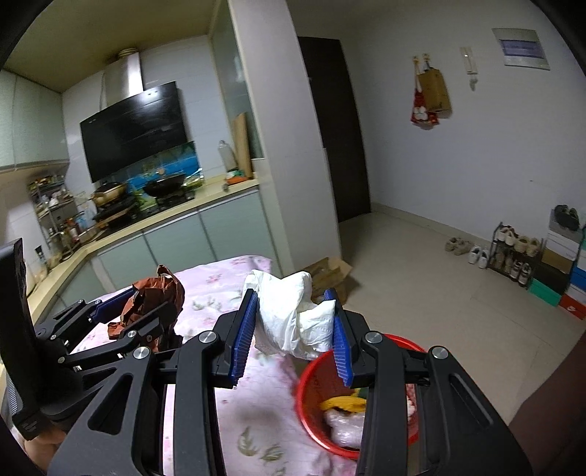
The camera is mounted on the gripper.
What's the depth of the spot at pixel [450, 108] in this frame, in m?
Depth: 1.156 meters.
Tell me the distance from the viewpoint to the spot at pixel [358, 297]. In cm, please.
Roughly 132.7 centimeters from the viewpoint.
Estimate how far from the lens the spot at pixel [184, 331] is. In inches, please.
About 15.6 inches.
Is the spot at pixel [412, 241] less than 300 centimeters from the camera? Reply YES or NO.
YES
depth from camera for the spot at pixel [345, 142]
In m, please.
2.111 meters, roughly.
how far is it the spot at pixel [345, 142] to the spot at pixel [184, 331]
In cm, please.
Looks like 222.7 centimeters.
